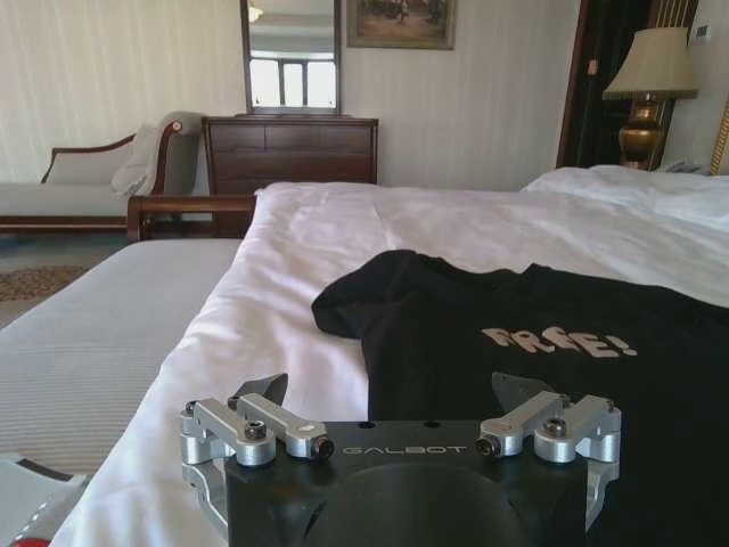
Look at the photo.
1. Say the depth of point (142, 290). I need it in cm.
Somewhere near 111 cm.
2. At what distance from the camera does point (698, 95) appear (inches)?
Its depth is about 90 in.
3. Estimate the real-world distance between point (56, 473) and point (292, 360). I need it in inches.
Roughly 13 in in a straight line.
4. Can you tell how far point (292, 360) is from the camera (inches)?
Roughly 18 in from the viewpoint.
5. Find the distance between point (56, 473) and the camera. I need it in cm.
52 cm.
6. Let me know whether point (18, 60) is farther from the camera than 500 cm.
no
